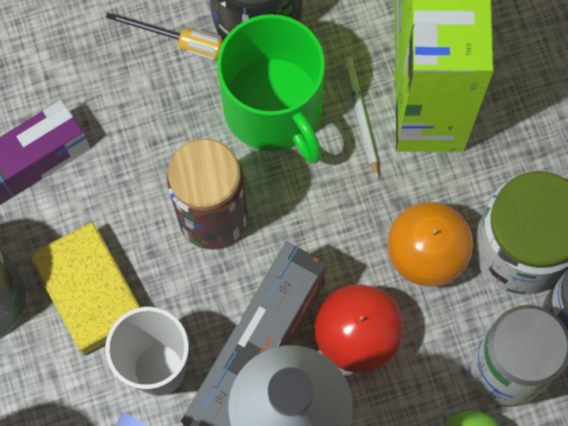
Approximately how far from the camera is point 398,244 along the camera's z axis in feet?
3.97

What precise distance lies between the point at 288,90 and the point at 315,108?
0.219 ft

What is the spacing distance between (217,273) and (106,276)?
10.1 centimetres

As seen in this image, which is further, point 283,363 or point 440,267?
point 440,267

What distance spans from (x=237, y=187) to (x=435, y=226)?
17.8cm

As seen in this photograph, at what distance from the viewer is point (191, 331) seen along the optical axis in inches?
49.18

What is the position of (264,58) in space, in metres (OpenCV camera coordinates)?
(-0.018, -0.143, 1.310)

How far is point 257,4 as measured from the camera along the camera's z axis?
3.995ft

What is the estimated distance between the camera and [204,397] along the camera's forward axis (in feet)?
3.77

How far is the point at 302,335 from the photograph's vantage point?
49.11 inches

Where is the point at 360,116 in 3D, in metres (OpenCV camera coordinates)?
(0.070, -0.088, 1.294)

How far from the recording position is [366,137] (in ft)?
4.23

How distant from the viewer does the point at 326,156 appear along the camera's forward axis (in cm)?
129.3

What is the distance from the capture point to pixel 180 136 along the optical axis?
4.261 feet

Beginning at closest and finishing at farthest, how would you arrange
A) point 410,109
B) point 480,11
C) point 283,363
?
point 283,363
point 480,11
point 410,109

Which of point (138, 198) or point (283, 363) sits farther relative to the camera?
point (138, 198)

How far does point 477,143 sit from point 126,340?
37.0cm
